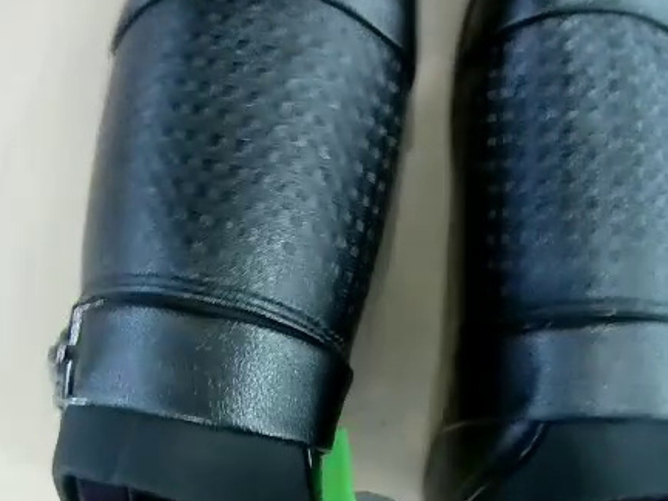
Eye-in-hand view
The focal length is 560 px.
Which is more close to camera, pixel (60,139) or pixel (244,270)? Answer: That would be pixel (244,270).
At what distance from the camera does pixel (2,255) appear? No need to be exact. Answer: The depth is 188 millimetres.
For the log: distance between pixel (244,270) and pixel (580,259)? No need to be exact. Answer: Roughly 74 millimetres in a straight line.
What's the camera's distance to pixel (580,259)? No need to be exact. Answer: That's 119 millimetres.
